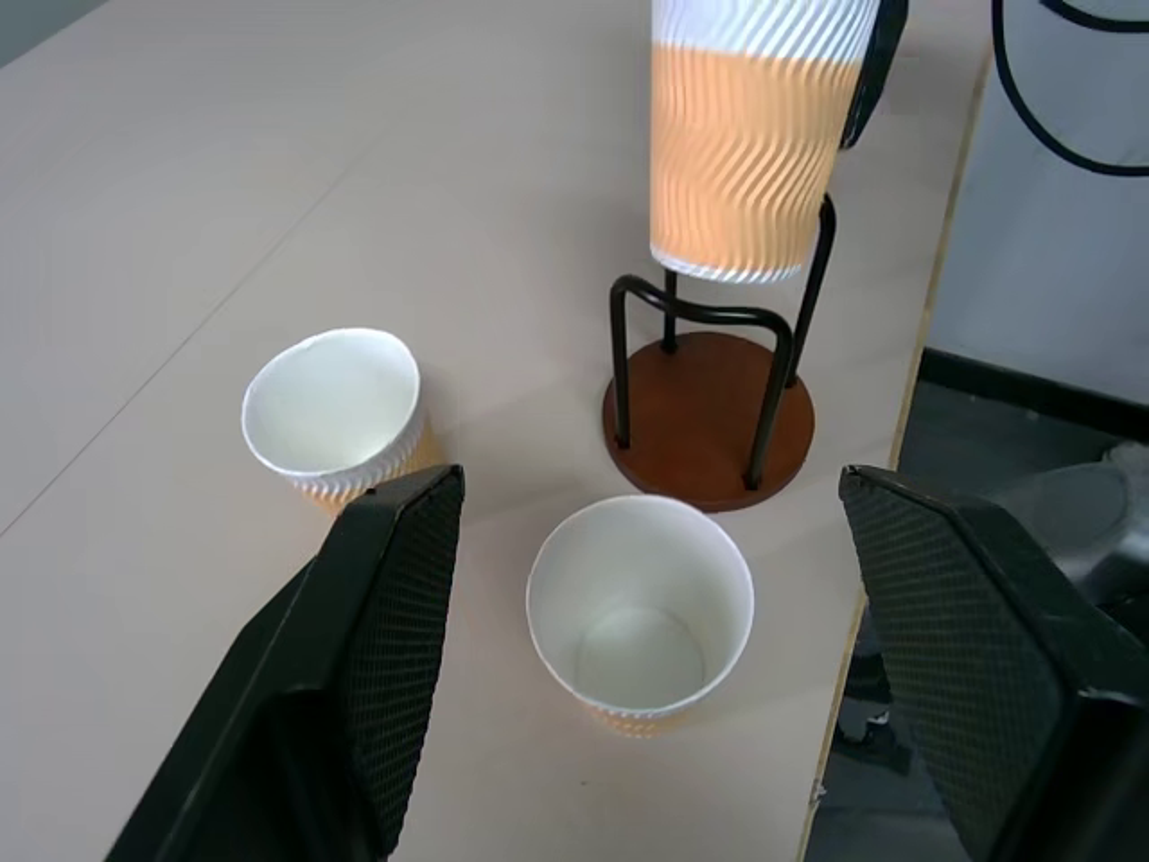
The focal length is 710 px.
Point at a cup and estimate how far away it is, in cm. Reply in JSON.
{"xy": [333, 412], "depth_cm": 32.2}
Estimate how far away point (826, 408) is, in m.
0.364
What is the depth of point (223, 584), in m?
0.338
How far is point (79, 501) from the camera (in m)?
0.373
